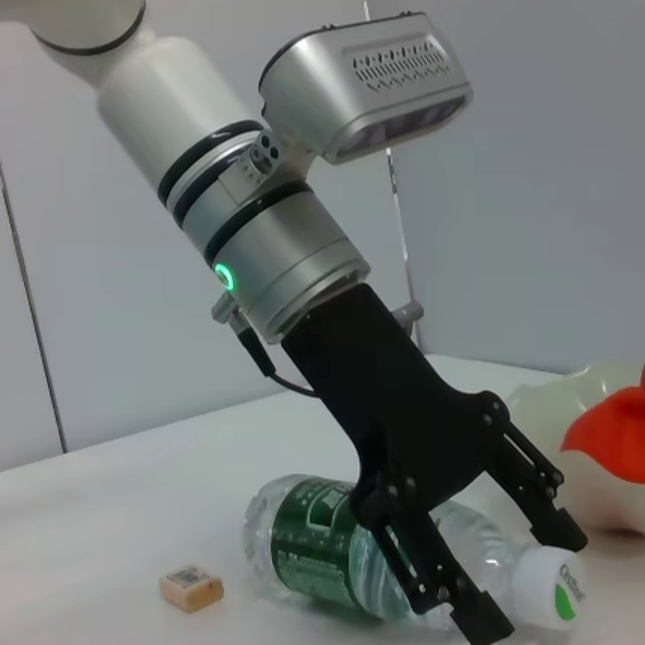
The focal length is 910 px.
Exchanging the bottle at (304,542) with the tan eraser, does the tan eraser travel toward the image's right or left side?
Right

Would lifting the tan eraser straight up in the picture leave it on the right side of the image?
No

